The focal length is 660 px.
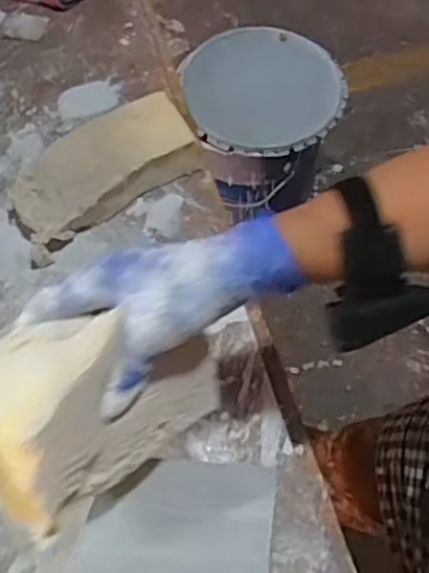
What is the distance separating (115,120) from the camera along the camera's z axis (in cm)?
63.6

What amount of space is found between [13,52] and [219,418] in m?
0.482

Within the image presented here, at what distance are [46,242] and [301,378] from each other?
784 millimetres

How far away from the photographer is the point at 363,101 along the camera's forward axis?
1.466m

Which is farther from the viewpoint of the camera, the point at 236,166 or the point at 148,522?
the point at 236,166

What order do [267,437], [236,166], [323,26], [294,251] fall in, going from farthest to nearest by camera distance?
[323,26]
[236,166]
[267,437]
[294,251]

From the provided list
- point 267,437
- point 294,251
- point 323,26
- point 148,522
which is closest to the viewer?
point 294,251

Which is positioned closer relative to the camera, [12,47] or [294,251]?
[294,251]

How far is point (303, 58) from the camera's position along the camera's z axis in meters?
1.165

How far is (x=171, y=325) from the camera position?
36.4 cm

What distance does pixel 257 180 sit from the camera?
1203 mm

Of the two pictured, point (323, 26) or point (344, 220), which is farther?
point (323, 26)

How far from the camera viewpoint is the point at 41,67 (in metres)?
0.734

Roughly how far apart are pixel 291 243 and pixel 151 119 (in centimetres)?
31.3

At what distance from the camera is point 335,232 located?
14.60 inches

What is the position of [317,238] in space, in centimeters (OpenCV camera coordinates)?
(5.9, -2.8, 37.1)

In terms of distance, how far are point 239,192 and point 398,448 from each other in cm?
67.8

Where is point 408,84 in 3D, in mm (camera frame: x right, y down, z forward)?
(450, -466, 1437)

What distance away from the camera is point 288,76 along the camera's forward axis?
1.160 meters

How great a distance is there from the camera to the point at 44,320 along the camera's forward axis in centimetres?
38.5

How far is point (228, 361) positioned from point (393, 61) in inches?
45.35

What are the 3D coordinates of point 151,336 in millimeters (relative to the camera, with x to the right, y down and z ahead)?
(-33, 25, 364)

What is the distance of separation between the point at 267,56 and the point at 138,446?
92.8cm
